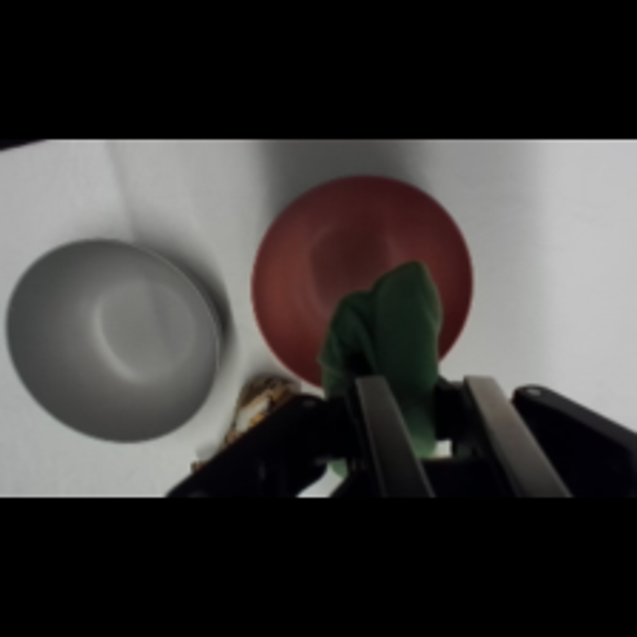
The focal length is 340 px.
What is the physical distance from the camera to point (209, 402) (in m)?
0.356

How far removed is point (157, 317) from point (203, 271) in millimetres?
64

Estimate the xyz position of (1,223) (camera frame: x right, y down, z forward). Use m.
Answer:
(-0.291, -0.091, 0.314)

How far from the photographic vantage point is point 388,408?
0.097m

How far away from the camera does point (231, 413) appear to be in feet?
1.181

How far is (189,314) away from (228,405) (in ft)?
0.337

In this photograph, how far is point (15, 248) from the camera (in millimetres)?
319

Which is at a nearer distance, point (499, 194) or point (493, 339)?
point (499, 194)

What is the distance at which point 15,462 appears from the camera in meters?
0.374

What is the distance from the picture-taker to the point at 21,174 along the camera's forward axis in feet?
1.000

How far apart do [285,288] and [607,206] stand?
0.299m

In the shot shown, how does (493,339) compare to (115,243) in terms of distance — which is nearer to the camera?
(115,243)

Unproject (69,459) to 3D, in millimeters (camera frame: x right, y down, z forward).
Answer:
(-271, 148, 373)

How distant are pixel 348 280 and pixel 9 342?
286 mm

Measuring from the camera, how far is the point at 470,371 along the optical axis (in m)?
0.349

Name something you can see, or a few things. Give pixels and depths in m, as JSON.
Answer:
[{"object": "green triangle", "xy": [385, 339], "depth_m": 0.130}, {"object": "pink bowl", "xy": [328, 271], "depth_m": 0.319}, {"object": "grey bowl", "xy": [115, 336], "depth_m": 0.335}]

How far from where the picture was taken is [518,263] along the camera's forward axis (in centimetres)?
32.2

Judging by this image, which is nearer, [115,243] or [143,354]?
[115,243]
